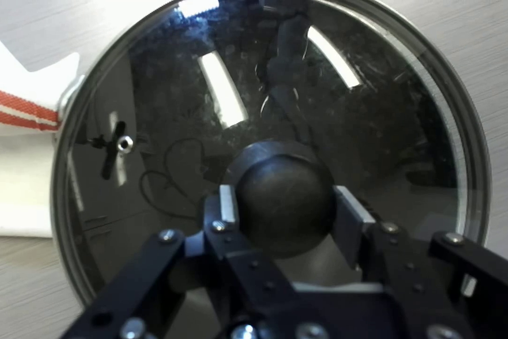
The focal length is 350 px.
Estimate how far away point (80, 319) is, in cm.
8.3
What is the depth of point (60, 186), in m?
0.194
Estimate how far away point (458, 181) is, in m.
0.196
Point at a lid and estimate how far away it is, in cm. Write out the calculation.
Position in the image: (228, 74)
Opposite edges: (54, 164), (469, 99)
Apparent span = sqrt((469 - 54)^2 + (164 - 99)^2) = 420 px
True span ≈ 23.1 cm
Depth = focal length * true span / apparent span = 350 * 23.1 / 420 = 19.3 cm
